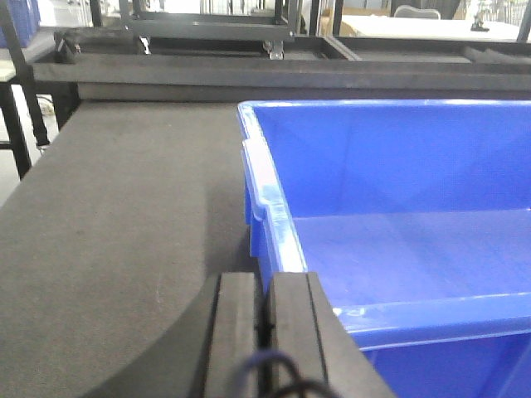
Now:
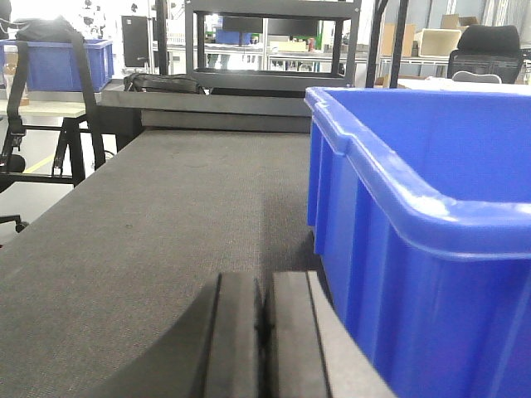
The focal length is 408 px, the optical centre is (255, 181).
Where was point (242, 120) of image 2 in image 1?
[184, 91]
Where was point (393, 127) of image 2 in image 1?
[318, 139]
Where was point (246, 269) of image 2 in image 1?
[192, 274]
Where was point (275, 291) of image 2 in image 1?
on the gripper
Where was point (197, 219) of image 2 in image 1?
[145, 219]
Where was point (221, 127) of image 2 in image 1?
[163, 98]
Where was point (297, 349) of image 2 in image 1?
on the gripper
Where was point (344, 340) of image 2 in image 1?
on the gripper
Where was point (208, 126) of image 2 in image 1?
[149, 98]
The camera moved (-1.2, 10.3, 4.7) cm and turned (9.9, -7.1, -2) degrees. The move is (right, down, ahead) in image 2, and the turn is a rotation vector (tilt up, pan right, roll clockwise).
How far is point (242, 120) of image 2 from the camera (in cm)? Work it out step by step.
Same point in image 1: (184, 91)
Lens distortion: small
Corrected for the turn = (184, 91) rotated by (-9.9, 7.1, 2) degrees = (238, 162)
Disparity in y = 162 - 120 = 42 px
Pixels from centre = 162 - 181 = -19 px
Depth = (focal length · move down - pixels from centre · move ahead) / disparity = (408 · 10.3 - (-19) · 4.7) / 42 = (4202.4 - (-89.3)) / 42 = 4291.7 / 42 = 102.2 cm
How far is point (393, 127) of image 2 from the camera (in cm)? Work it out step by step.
Same point in image 1: (318, 139)
Lens distortion: small
Corrected for the turn = (318, 139) rotated by (-9.9, 7.1, 2) degrees = (371, 213)
Disparity in y = 213 - 127 = 86 px
Pixels from centre = 213 - 181 = 32 px
Depth = (focal length · move down - pixels from centre · move ahead) / disparity = (408 · 10.3 - 32 · 4.7) / 86 = (4202.4 - 150.4) / 86 = 4052 / 86 = 47.1 cm
